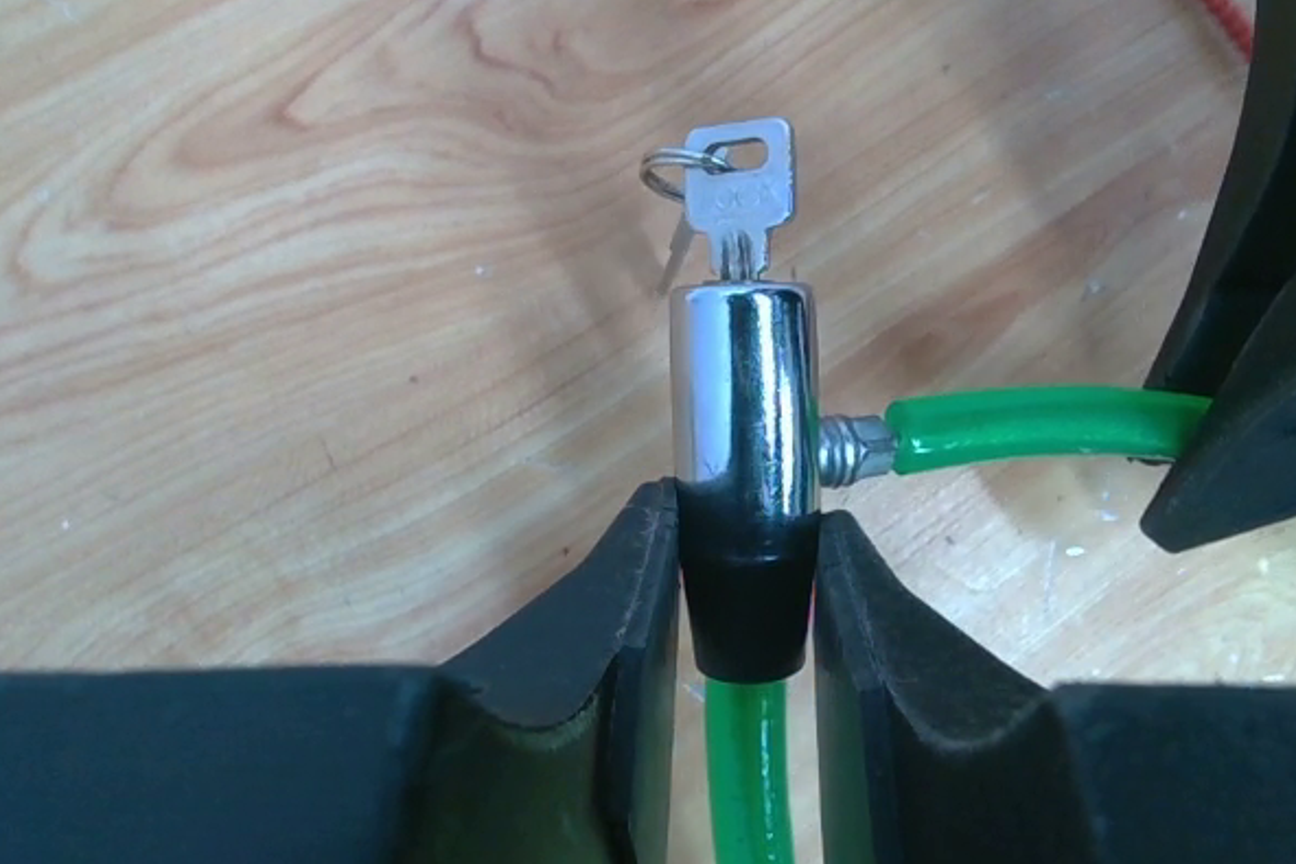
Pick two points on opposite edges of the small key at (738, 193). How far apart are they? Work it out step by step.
Real size ≈ 2.3 cm
Edges: (738, 123), (738, 281)
Apparent size = 281 - 123 = 158 px
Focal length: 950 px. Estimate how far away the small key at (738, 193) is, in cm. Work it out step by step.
Distance = focal length · real size / apparent size = 950 · 2.3 / 158 = 13.8 cm
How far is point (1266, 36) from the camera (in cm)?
13.0
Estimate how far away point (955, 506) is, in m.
0.20
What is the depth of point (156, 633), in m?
0.17
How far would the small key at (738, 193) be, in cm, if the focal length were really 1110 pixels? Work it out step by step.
Distance = focal length · real size / apparent size = 1110 · 2.3 / 158 = 16.2 cm
